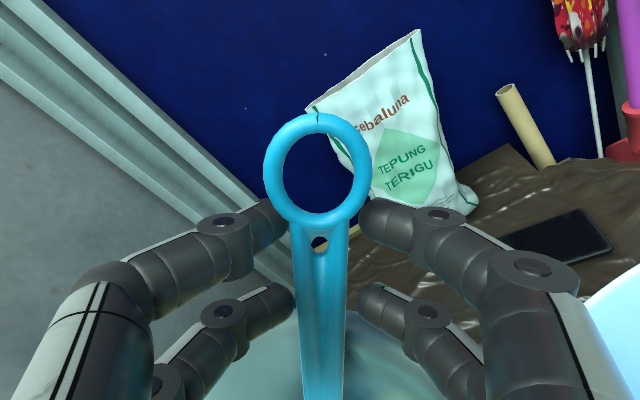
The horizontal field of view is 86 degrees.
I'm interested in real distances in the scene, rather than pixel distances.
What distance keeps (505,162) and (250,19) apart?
435 mm

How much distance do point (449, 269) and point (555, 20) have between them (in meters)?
0.499

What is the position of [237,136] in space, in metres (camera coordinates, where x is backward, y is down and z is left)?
(-0.530, -0.099, 0.128)

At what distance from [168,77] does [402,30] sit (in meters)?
0.324

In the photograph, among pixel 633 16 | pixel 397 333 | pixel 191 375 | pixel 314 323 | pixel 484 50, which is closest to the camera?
pixel 191 375

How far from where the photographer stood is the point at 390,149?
17.87 inches

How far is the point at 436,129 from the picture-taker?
17.28 inches

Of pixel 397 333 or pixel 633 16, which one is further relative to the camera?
pixel 633 16

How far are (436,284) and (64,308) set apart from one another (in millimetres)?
478

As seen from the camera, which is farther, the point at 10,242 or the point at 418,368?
the point at 10,242

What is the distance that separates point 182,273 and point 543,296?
0.263 feet

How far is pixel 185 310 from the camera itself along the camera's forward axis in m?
0.436

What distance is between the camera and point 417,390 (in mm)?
133

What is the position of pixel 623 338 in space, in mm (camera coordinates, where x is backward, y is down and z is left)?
(-191, 77, -170)

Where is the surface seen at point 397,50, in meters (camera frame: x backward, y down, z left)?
(-0.388, -0.170, -0.088)

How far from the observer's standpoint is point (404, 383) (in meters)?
0.141

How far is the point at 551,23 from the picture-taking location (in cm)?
46.2

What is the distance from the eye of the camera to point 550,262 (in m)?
0.078

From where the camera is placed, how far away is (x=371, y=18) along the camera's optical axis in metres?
0.443

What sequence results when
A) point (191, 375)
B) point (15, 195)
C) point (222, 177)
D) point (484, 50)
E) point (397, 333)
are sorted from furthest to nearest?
point (222, 177) > point (484, 50) > point (15, 195) > point (397, 333) > point (191, 375)

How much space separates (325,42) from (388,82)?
114 millimetres

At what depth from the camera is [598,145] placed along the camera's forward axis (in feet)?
1.754

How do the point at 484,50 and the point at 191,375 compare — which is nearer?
the point at 191,375
